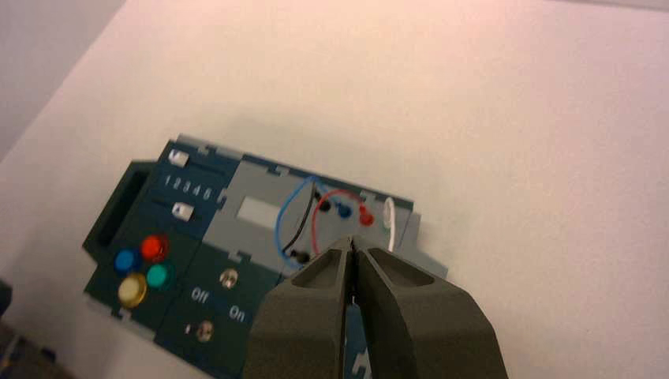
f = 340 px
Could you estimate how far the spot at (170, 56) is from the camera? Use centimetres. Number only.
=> 59.4
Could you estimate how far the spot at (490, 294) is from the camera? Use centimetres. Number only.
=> 34.0
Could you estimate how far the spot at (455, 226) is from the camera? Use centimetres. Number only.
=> 37.4
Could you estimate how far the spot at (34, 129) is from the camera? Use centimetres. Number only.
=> 61.7
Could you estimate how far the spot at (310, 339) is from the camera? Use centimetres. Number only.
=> 7.0
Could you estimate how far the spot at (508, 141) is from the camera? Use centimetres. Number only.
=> 39.7
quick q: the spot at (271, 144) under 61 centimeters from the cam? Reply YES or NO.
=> YES
